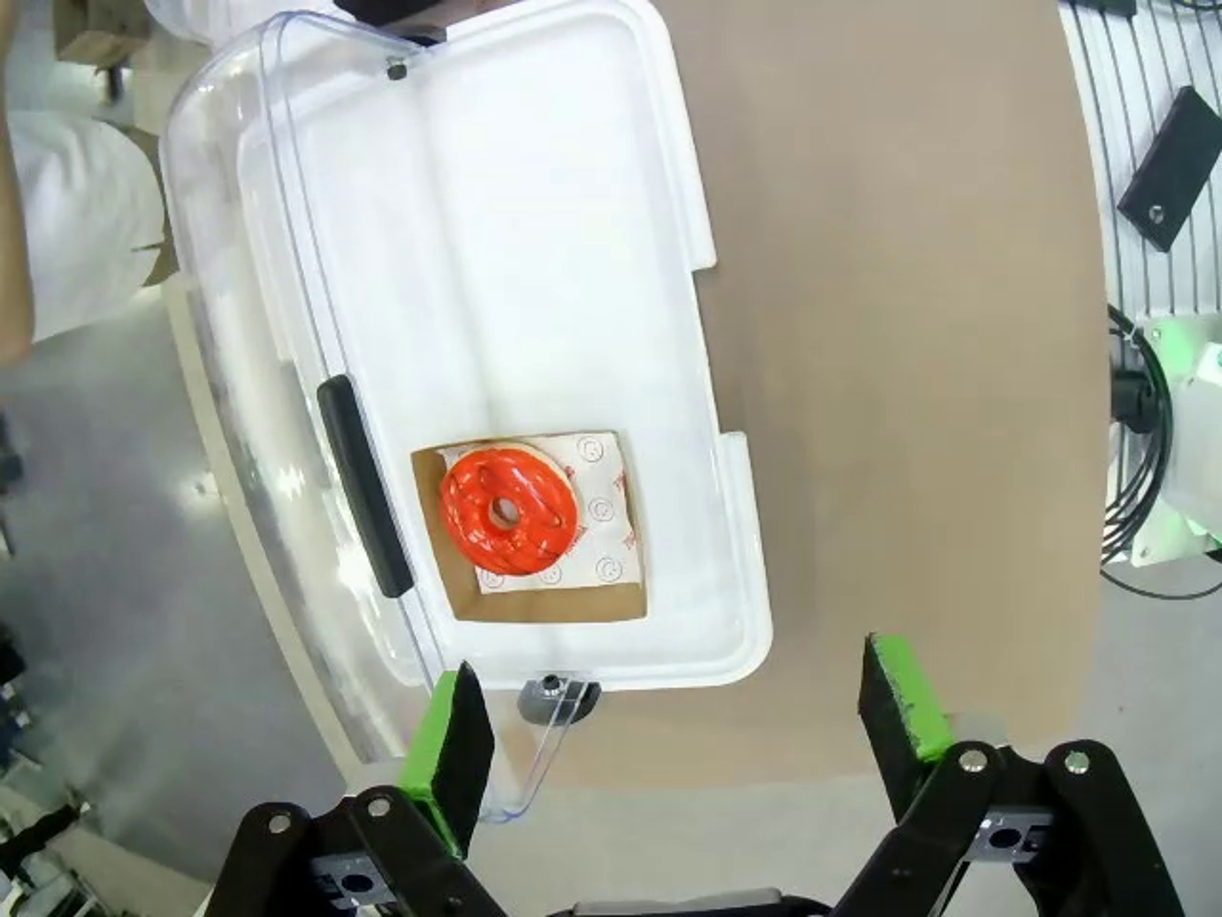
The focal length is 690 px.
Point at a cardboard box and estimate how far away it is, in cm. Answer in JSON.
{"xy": [596, 602], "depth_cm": 45.4}
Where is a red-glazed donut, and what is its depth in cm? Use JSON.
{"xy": [506, 501], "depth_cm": 43.1}
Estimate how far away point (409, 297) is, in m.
0.406
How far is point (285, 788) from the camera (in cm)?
180.0
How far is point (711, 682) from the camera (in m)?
0.469
